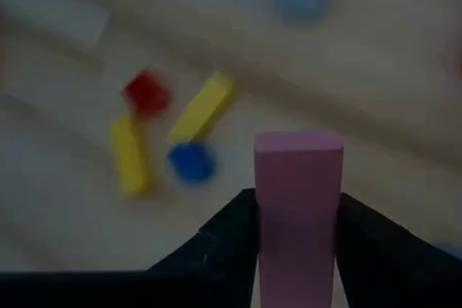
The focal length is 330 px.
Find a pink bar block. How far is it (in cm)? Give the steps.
Location: (296, 182)
Edges: (260, 228), (335, 228)
Size in the image = 335 − 260 = 75 px
True size ≈ 2.1 cm
Distance from the camera = focal length × true size / size in the image = 330 × 2.1 / 75 = 9.2 cm
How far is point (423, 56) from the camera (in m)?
0.269
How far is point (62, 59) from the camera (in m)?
0.358
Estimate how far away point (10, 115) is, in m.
0.366
